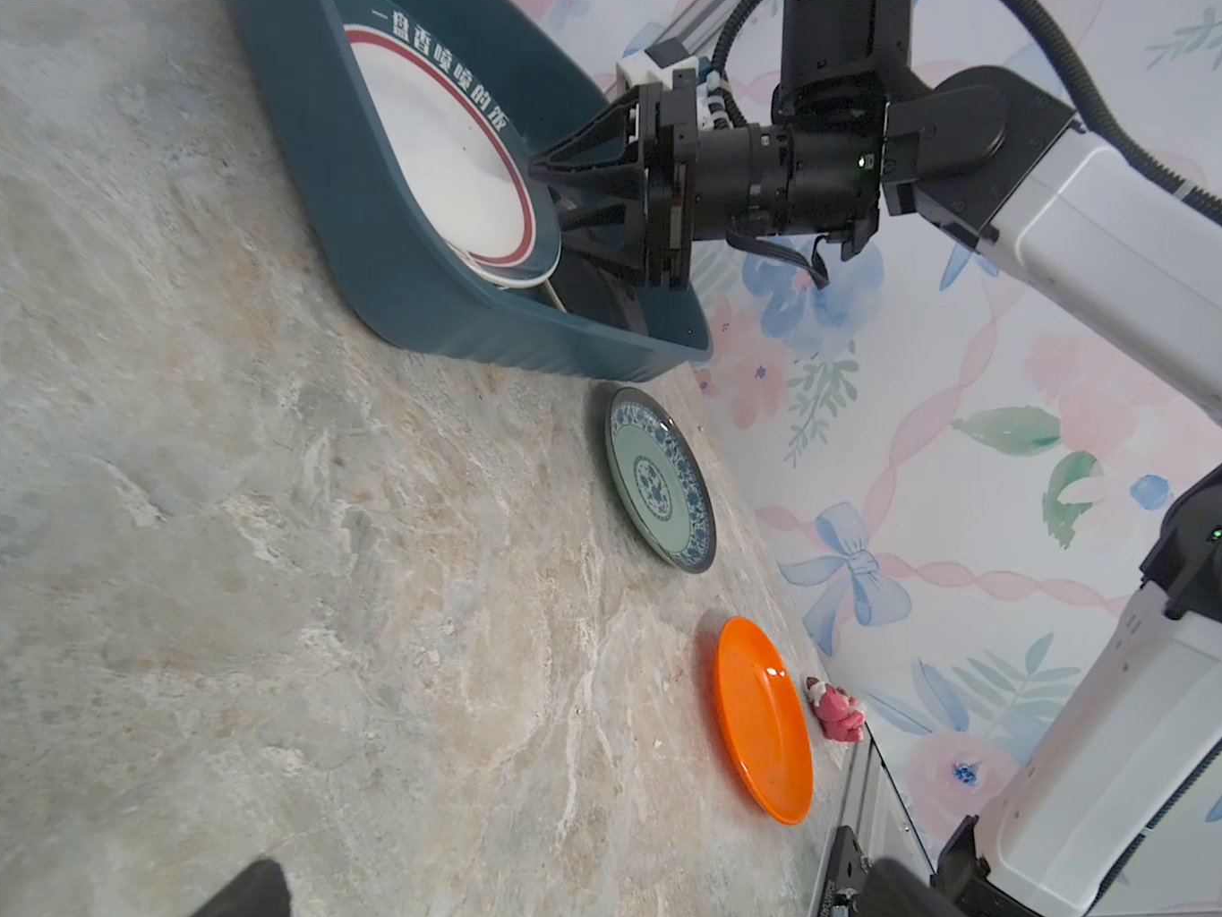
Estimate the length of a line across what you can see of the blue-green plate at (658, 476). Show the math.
True size ≈ 15.1 cm
Opposite edges: (618, 390), (700, 572)
Size in the image = √((700 − 618)² + (572 − 390)²) = 200 px
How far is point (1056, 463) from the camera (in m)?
0.587
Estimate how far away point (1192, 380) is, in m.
0.290
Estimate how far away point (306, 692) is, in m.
0.212
